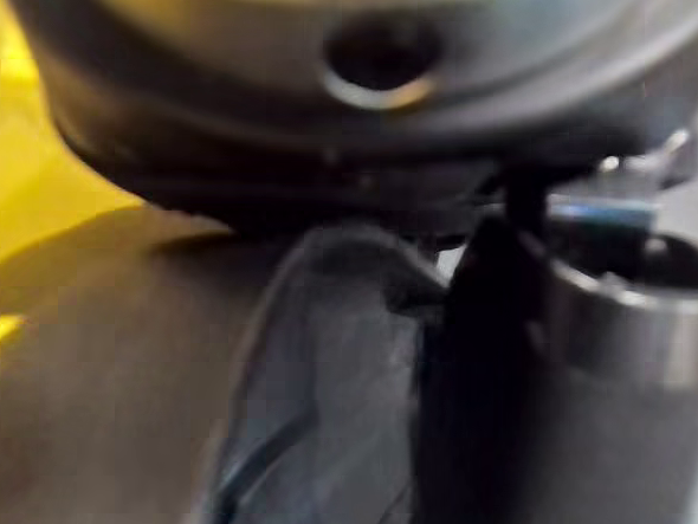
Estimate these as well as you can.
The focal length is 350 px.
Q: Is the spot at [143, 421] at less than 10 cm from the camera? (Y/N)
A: Y
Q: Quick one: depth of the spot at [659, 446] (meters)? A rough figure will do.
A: 0.05 m
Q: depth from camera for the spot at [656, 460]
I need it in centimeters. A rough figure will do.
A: 5 cm
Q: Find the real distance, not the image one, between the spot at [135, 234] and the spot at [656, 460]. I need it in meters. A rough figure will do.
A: 0.13 m
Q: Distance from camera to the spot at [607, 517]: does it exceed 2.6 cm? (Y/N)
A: Y
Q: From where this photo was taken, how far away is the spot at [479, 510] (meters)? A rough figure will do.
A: 0.06 m
